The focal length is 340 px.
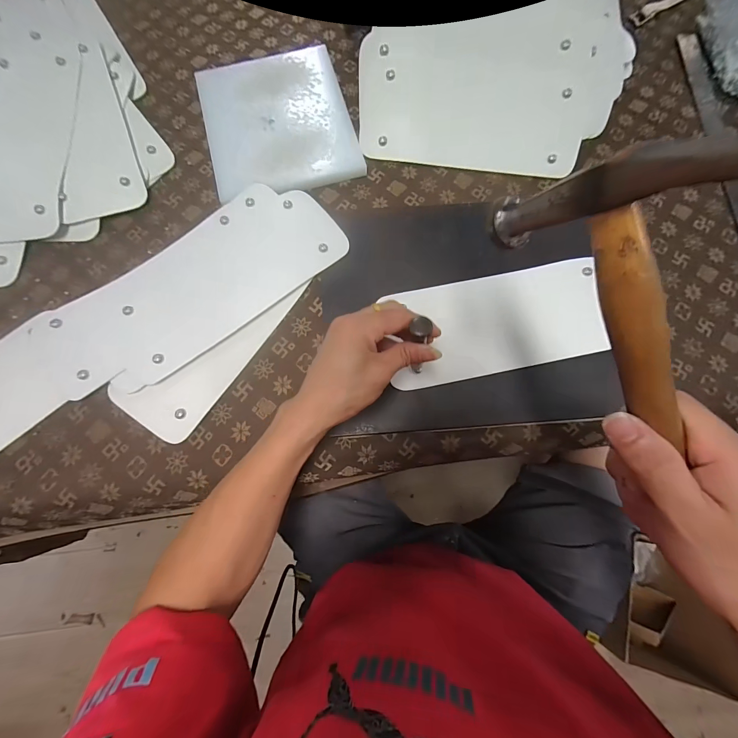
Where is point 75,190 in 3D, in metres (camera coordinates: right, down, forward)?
(-0.375, -0.228, 0.432)

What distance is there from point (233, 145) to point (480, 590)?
626 millimetres

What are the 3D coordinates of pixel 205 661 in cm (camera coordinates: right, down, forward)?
(-10.7, 19.2, 22.2)

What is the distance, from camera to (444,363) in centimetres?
39.4

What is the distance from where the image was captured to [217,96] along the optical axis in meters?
0.48

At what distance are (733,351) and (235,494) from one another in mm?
569

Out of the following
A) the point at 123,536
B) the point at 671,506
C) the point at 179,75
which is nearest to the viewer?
the point at 671,506

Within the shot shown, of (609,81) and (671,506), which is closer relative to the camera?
(671,506)

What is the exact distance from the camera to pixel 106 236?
44.8 cm

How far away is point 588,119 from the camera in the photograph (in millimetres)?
464

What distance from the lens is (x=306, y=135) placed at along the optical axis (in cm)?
46.6

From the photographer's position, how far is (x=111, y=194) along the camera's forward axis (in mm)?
441

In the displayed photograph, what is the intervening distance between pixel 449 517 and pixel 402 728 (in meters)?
0.96

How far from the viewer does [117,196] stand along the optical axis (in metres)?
0.44

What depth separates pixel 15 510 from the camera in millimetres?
359

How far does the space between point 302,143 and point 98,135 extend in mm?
269

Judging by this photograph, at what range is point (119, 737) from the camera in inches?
7.26

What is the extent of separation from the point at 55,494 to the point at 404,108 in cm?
69.5

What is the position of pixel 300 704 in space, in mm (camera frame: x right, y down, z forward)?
(-41, 200, 202)

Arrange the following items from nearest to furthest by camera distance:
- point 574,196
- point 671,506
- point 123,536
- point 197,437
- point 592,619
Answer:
point 574,196, point 671,506, point 197,437, point 592,619, point 123,536

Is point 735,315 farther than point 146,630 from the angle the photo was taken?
Yes

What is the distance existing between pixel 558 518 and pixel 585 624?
0.427 ft

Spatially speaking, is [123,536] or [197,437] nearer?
[197,437]
